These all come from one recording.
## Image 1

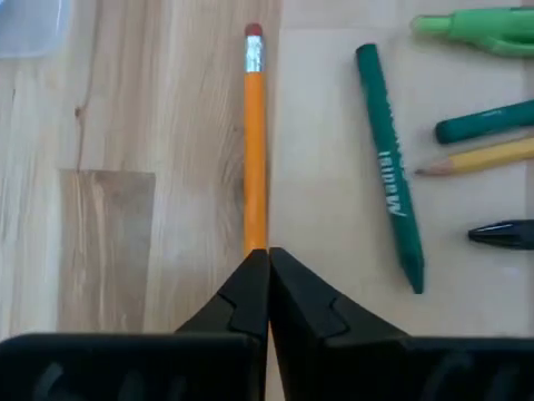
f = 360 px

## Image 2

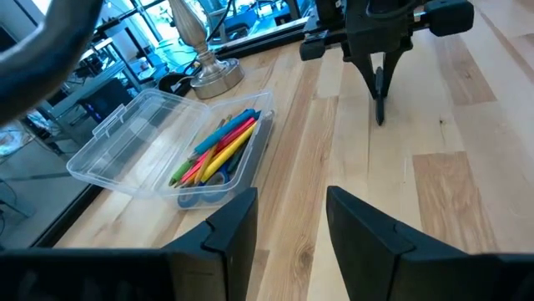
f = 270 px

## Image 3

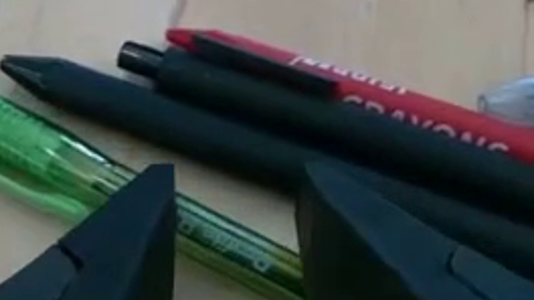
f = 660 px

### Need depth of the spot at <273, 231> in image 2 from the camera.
roughly 26.9 cm

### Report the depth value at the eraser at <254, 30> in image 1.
roughly 13.8 cm

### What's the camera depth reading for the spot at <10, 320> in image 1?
roughly 12.8 cm

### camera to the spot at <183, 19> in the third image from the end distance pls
roughly 14.1 cm

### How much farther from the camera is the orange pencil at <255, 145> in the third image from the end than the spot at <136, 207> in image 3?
4.4 cm

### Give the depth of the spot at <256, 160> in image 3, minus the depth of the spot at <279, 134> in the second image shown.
-27.5 cm

